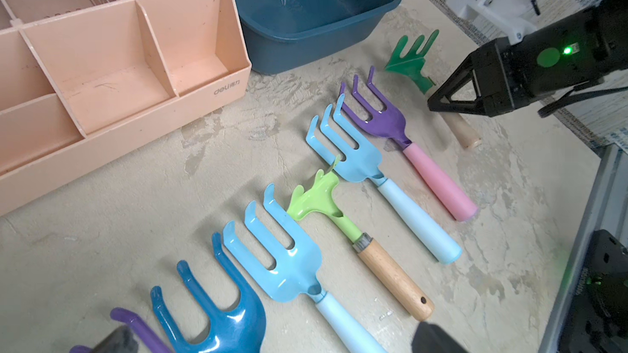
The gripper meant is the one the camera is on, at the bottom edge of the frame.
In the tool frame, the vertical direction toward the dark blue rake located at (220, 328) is down.
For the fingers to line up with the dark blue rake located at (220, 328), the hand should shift 4.7 cm to the left.
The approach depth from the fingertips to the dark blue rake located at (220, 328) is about 9.0 cm.
